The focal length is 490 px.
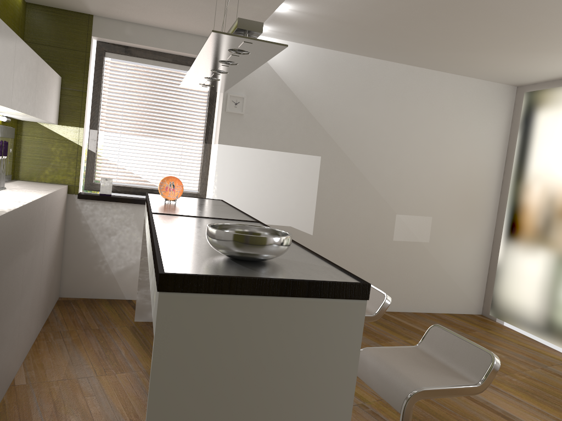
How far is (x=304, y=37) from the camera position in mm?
4675

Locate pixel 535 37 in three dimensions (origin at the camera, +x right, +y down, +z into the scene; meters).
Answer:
(2.04, -1.39, 3.90)

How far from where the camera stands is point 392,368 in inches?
75.6

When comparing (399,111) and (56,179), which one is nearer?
(56,179)

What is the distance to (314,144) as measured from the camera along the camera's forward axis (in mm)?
5090

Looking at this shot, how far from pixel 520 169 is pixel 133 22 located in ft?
14.4

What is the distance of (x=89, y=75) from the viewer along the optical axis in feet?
15.2

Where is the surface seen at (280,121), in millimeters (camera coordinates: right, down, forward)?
(-3, -904, 4965)

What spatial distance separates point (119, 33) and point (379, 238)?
3.39 meters

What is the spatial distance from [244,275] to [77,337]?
279cm

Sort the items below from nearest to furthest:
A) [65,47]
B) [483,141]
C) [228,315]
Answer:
[228,315] → [65,47] → [483,141]

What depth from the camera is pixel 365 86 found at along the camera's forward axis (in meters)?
5.18

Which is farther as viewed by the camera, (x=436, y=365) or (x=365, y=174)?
(x=365, y=174)

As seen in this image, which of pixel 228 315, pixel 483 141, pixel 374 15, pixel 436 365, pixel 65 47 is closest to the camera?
pixel 228 315

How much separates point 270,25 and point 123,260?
265 centimetres

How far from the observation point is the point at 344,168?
5216mm

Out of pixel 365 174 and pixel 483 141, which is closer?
pixel 365 174

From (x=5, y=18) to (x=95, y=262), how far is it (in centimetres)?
224

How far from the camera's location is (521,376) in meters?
4.03

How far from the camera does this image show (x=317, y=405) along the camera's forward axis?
1557 mm

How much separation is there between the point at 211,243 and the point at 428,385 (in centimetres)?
95

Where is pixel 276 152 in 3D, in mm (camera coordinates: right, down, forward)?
(-48, -593, 4988)

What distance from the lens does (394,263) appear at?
5518 millimetres
